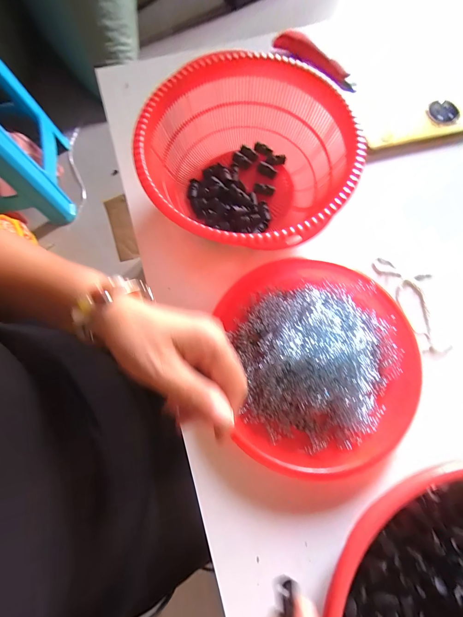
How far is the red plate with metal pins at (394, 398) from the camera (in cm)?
29.9
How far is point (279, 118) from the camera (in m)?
0.284
